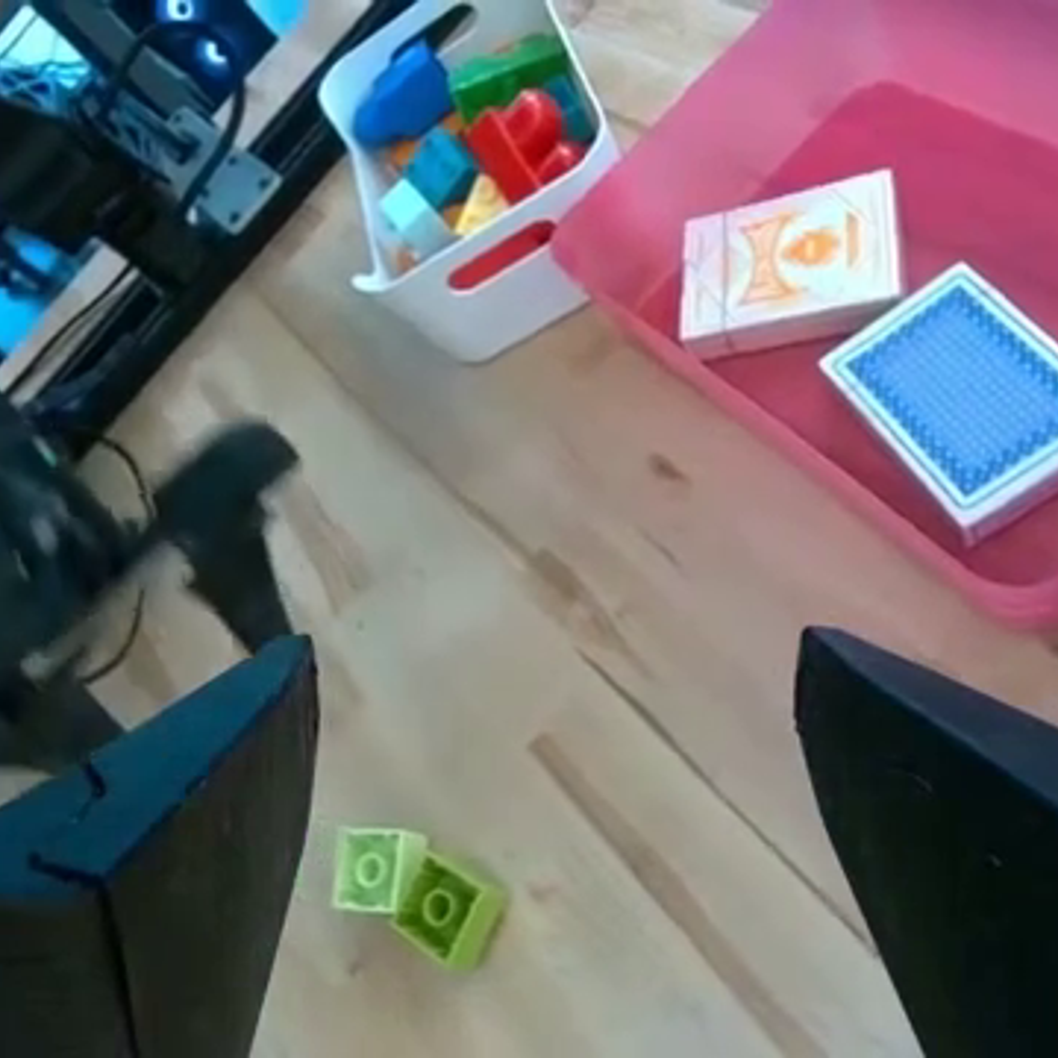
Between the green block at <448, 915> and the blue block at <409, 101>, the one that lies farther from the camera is the blue block.
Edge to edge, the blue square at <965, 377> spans 5.7 centimeters.
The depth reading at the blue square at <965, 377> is 34.8 centimeters.
